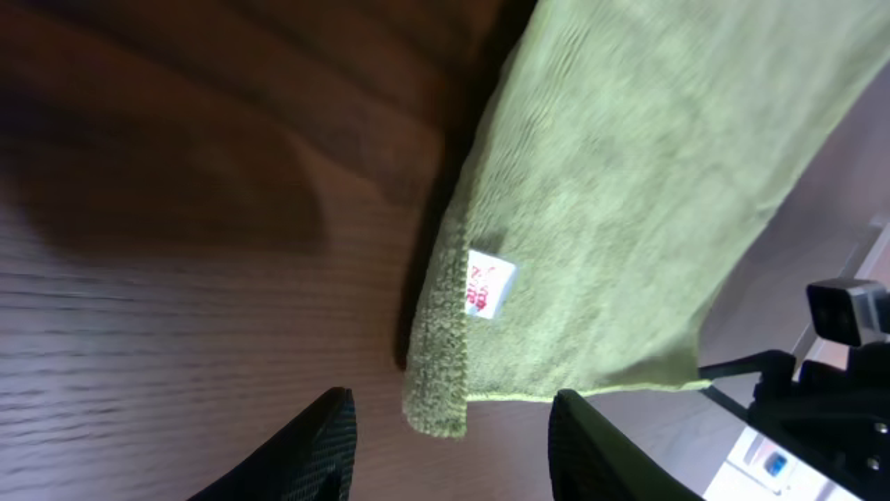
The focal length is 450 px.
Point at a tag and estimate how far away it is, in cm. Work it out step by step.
Position in the image: (490, 270)
Edges: (477, 316), (493, 257)
Apparent size = sqrt((493 - 477)**2 + (316 - 257)**2) = 61 px
Physical size ~ 2.3 cm
Distance from the camera = focal length * physical size / apparent size = 450 * 2.3 / 61 = 17.0 cm
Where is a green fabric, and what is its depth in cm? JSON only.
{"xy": [669, 106], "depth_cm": 19.0}
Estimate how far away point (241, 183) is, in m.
0.098
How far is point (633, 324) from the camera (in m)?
0.257
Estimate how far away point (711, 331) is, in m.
0.408
